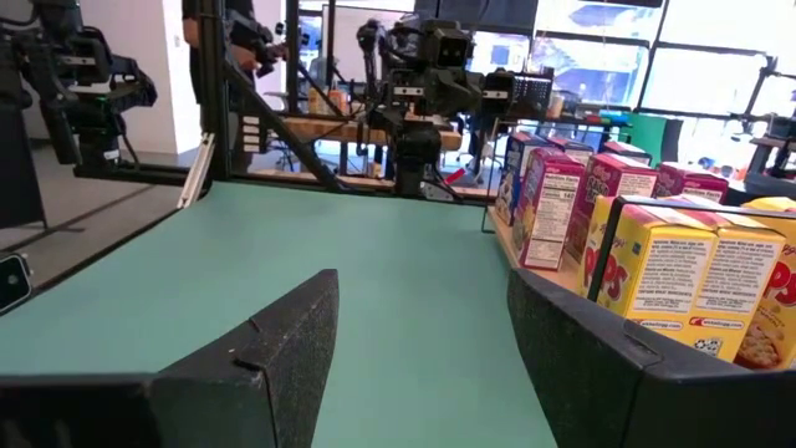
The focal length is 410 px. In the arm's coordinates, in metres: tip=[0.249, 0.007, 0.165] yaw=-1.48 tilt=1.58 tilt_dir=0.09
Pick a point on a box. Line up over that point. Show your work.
Box: pixel (542, 212)
Spot straight below the gripper: below the picture
Offset right in the picture: about 0.152 m
Offset up in the picture: about 0.313 m
Picture right, in the arm's axes = (cos(yaw), sin(yaw)) = (cos(-1.48), sin(-1.48)) = (0.091, -0.996)
Picture up, in the arm's axes = (-sin(yaw), cos(yaw)) = (0.996, 0.091)
Move = offset right * picture right + offset up * picture up = 0.152 * (0.091, -0.996) + 0.313 * (0.996, 0.091) = (0.326, -0.123) m
Goal = tip + move = (0.249, 0.007) + (0.326, -0.123) = (0.575, -0.116) m
Distance to move = sqrt(0.326^2 + (-0.123)^2) = 0.348 m
Lined up to begin with (within 0.02 m)? 0.348 >= 0.02, so no
